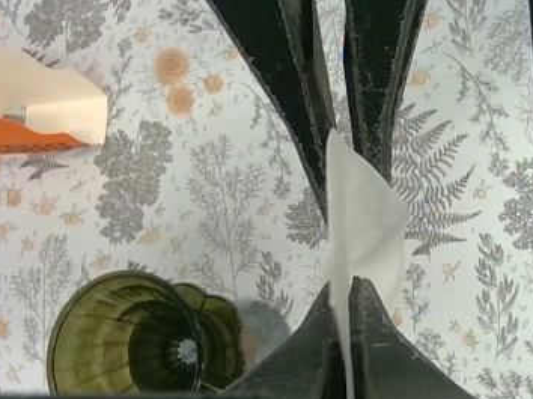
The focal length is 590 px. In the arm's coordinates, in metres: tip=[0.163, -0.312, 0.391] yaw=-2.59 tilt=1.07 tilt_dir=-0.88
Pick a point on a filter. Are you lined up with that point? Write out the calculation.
Filter: at (365, 223)
Going straight down, the gripper lands at: (460, 320)
Gap right in the picture ≈ 0.007 m, after correcting for the viewing angle (in raw pixels, the point is left of the landing spot)
Gap up in the picture ≈ 0.017 m
Picture right, in the arm's axes = (cos(yaw), sin(yaw)) = (cos(-2.59), sin(-2.59)) = (-0.852, -0.524)
Picture up, in the arm's axes = (-sin(yaw), cos(yaw)) = (0.524, -0.852)
Move = gap right × picture right + gap up × picture up = 0.007 × (-0.852, -0.524) + 0.017 × (0.524, -0.852) = (0.003, -0.018) m
Target = tip + move = (0.163, -0.312) + (0.003, -0.018) = (0.166, -0.330) m
Distance to move = √(0.003² + (-0.018)²) = 0.018 m
Lined up (within 0.02 m)? 0.018 < 0.02, so yes
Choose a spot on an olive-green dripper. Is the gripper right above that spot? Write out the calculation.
Olive-green dripper: at (133, 335)
Going straight down, the gripper lands at: (460, 320)
Gap right in the picture ≈ -0.206 m
Gap up in the picture ≈ -0.011 m
Picture right, in the arm's axes = (cos(yaw), sin(yaw)) = (cos(-2.59), sin(-2.59)) = (-0.852, -0.524)
Picture up, in the arm's axes = (-sin(yaw), cos(yaw)) = (0.524, -0.852)
Move = gap right × picture right + gap up × picture up = -0.206 × (-0.852, -0.524) + (-0.011) × (0.524, -0.852) = (0.170, 0.117) m
Target = tip + move = (0.163, -0.312) + (0.170, 0.117) = (0.333, -0.195) m
Distance to move = √(0.170² + 0.117²) = 0.206 m
Lined up (within 0.02 m)? 0.206 ≥ 0.02, so no
